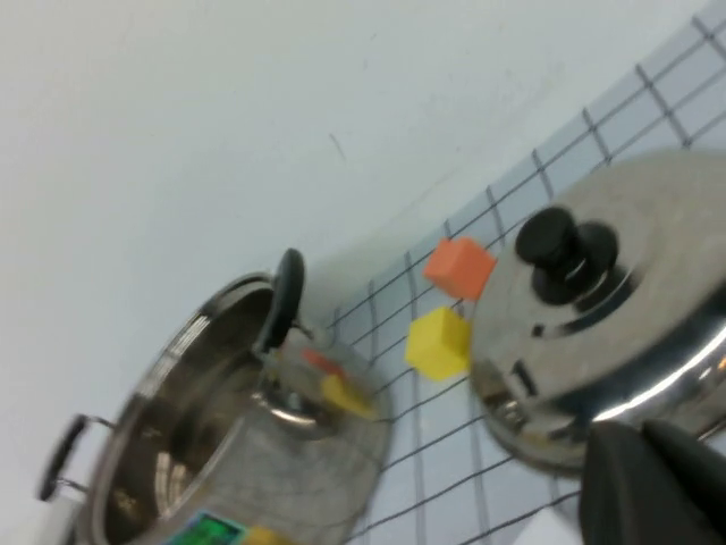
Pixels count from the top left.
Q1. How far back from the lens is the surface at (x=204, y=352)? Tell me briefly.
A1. The surface at (x=204, y=352) appears at a camera distance of 61.0 cm.

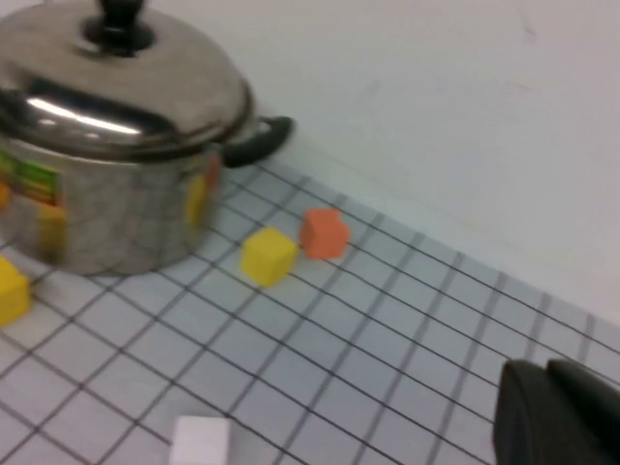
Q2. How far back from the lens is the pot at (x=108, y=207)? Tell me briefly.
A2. The pot at (x=108, y=207) appears at a camera distance of 43.0 cm.

